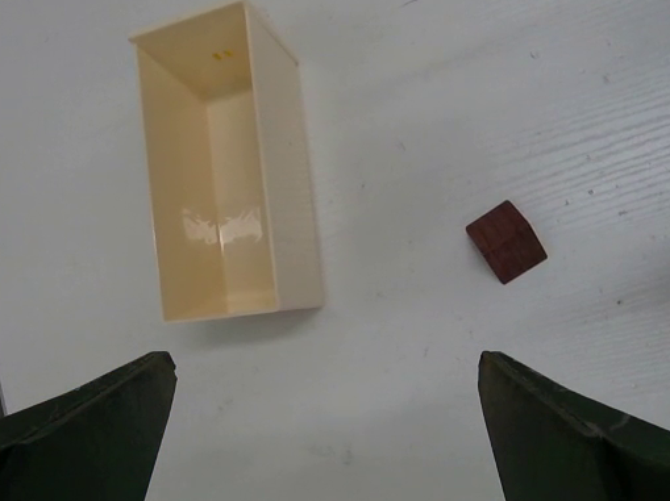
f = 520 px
What left-right shift would put the TCP in line with the narrow red-brown block at (503,236)? Right 9.5 centimeters
Need depth of the narrow red-brown block at (503,236) from the camera. 28.2 centimeters
